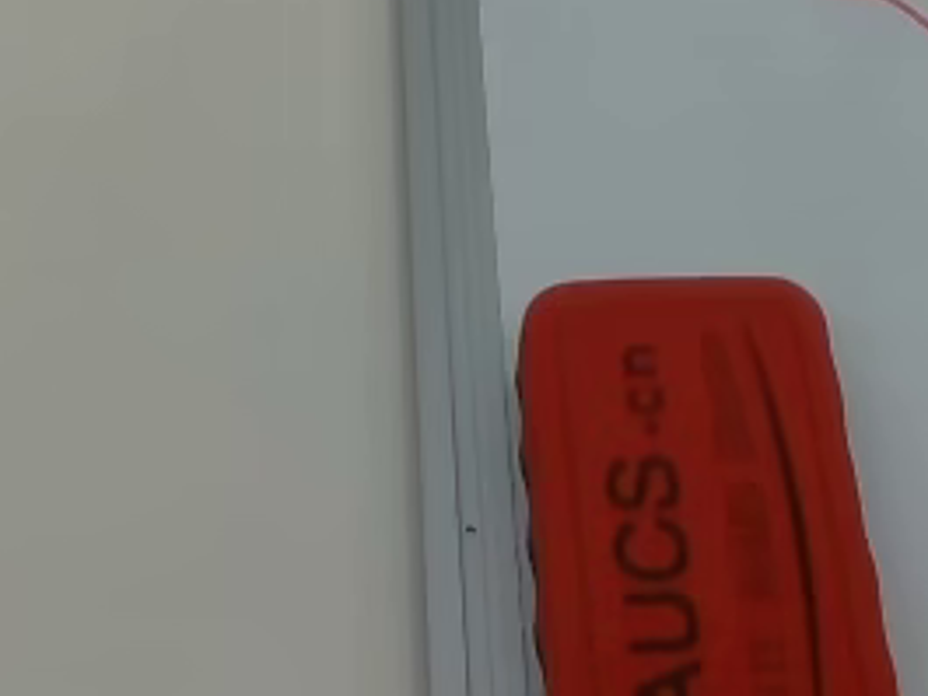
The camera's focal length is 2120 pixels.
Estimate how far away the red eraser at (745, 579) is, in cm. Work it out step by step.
True span ≈ 5.8 cm
Opposite edges: (541, 597), (873, 568)
Apparent span = √((873 − 541)² + (597 − 568)²) = 333 px
Depth = focal length × true span ÷ apparent span = 2120 × 5.8 ÷ 333 = 36.9 cm
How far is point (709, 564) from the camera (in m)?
0.370
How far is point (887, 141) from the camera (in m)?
0.458
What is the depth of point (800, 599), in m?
0.367
